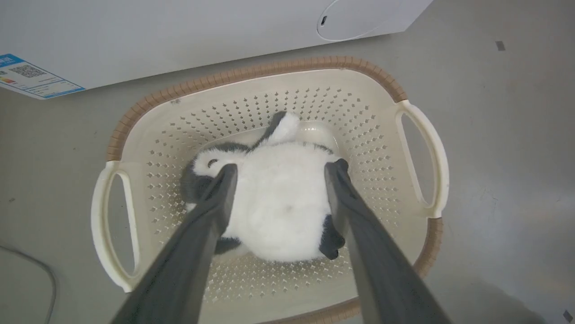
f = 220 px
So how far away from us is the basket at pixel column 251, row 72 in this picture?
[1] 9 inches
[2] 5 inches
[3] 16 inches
1
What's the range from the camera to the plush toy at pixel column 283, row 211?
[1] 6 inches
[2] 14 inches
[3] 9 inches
3
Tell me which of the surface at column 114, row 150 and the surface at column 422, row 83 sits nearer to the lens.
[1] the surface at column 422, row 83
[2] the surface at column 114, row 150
2
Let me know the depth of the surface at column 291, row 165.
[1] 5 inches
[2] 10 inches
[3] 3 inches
2
